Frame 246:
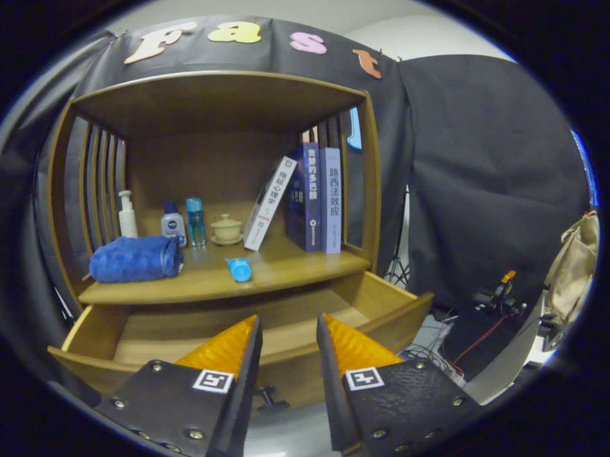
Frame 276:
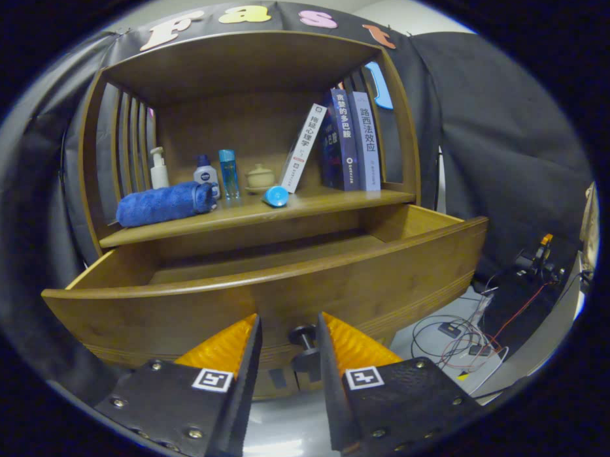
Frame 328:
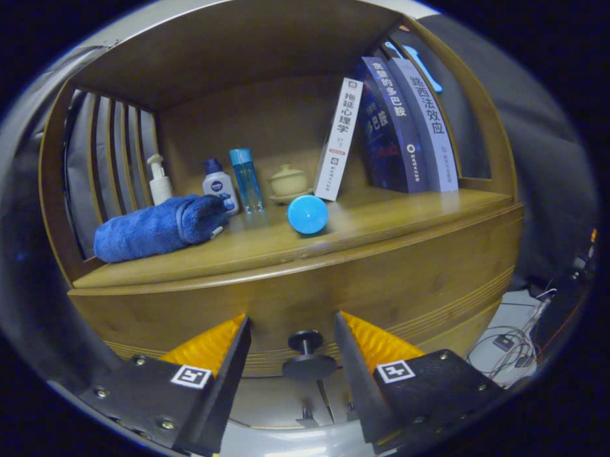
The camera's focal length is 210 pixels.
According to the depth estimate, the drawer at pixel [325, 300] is 0.139 meters from the camera.
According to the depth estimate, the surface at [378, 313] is 0.146 meters from the camera.
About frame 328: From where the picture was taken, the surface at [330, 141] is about 0.304 meters away.
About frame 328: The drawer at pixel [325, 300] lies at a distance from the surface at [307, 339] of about 0.039 meters.
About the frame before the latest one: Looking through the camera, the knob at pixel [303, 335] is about 0.148 meters away.
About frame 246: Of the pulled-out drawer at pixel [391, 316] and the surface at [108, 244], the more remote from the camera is the surface at [108, 244].
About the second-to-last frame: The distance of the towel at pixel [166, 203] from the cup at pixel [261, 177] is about 0.257 meters.
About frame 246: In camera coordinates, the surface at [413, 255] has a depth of 1.125 meters.
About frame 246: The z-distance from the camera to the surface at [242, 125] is 0.514 meters.
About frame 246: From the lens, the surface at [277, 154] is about 0.628 meters away.
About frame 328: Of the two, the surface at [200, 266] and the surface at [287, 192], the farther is the surface at [287, 192].
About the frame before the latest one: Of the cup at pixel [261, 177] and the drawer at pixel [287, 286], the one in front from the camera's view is the drawer.
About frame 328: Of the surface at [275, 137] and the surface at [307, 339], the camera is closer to the surface at [307, 339].
